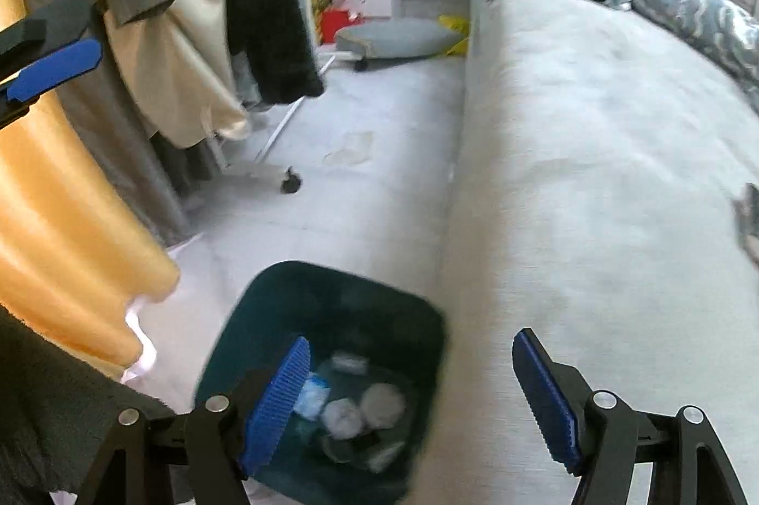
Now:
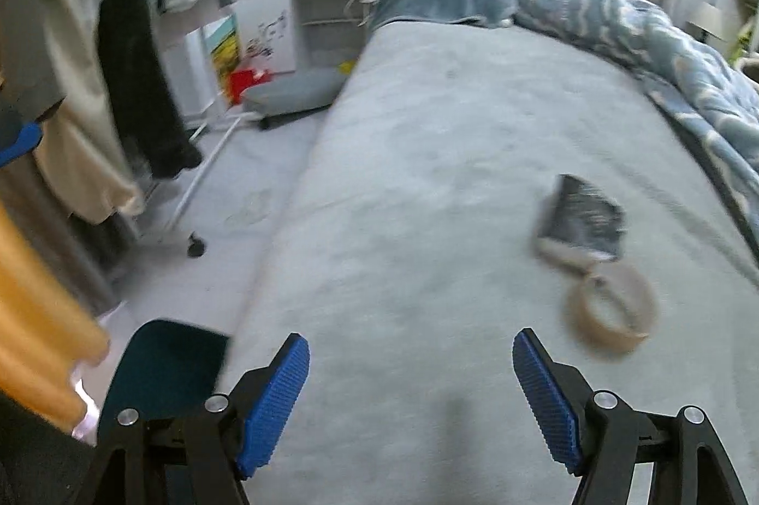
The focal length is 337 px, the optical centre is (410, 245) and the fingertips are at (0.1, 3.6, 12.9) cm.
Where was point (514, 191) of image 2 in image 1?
[712, 187]
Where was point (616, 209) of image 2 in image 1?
out of view
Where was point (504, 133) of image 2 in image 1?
[686, 128]
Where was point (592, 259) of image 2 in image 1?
out of view
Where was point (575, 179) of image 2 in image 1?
[756, 189]
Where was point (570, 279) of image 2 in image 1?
out of view
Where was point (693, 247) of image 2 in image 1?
out of view
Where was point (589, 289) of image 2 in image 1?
out of view
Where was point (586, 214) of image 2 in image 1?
out of view
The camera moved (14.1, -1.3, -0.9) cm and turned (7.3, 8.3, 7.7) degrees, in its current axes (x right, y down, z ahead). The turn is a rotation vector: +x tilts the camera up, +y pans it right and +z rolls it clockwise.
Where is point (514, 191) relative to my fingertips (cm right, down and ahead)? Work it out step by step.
In image 1: (712, 187)
Lens distortion: too large to triangulate
Depth by eye: about 24.6 cm
Right of the camera: about 7.9 cm
Down from the camera: about -4.1 cm
Offset = (right, down, depth) - fingertips = (7.9, -4.1, 24.6) - (0.1, 3.6, 12.9) = (7.8, -7.7, 11.7) cm
Between the fingers? no
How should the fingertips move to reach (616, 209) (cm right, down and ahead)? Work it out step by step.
In image 1: out of view, so can't triangulate
Depth by eye: about 21.0 cm
Right of the camera: about 14.9 cm
Down from the camera: about -2.6 cm
Offset = (right, down, depth) - fingertips = (14.9, -2.6, 21.0) - (0.1, 3.6, 12.9) = (14.8, -6.2, 8.1) cm
Between the fingers? no
